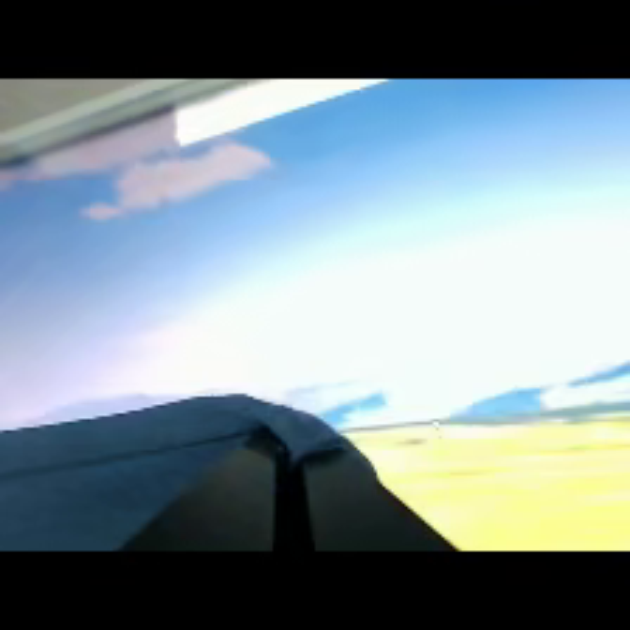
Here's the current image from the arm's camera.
What is the depth value of the surface at (x=518, y=518), in centimeters? No need to be exact.
roughly 51 centimeters
Estimate depth: the surface at (x=485, y=420). Report lengths in centimeters. No need to be exact.
roughly 54 centimeters
Give the depth of the surface at (x=535, y=333) relative to the camera. Report lengths in centimeters. No need to be exact.
roughly 54 centimeters
How far is the surface at (x=361, y=487) from me, looking through this camera, in centimeters? No need to be exact.
roughly 12 centimeters
Judging from the image, how far is the surface at (x=518, y=518) from the surface at (x=361, y=487), in centimeters? No need to be exact.
roughly 44 centimeters
Measure the straight-line distance from the surface at (x=485, y=420) to the surface at (x=195, y=513). Report lengths in centimeters. No need to be exact.
roughly 47 centimeters
